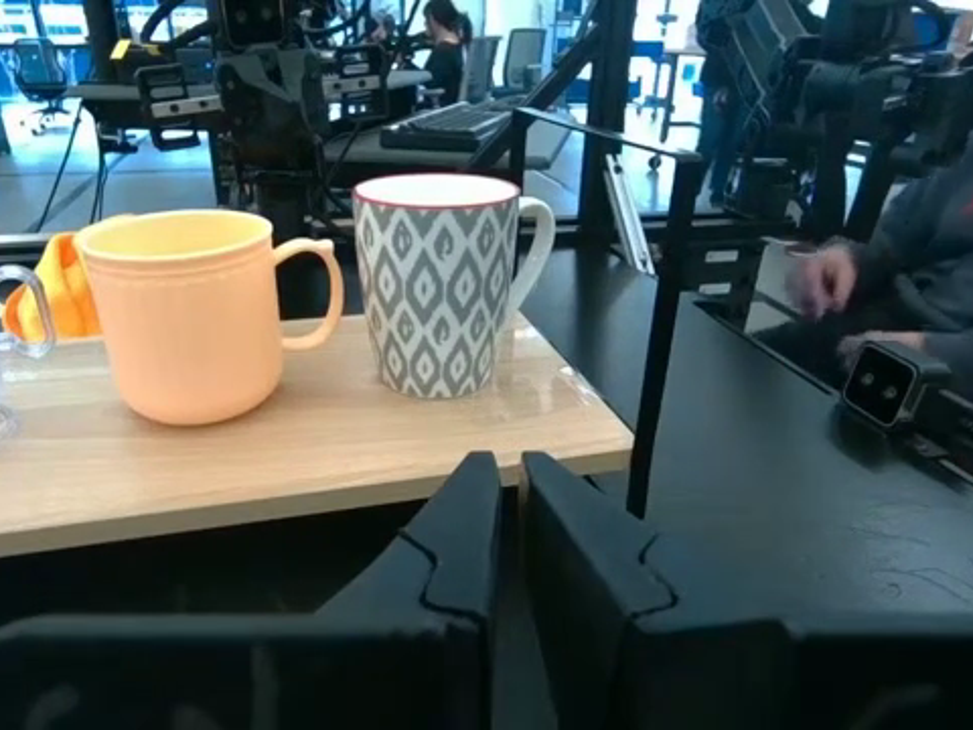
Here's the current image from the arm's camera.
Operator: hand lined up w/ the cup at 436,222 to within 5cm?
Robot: Yes.
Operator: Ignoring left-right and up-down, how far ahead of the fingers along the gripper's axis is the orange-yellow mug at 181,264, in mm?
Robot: 182
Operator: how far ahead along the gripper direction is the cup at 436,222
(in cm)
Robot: 20.9
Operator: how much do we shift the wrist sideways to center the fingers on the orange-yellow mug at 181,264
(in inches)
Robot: left by 4.9
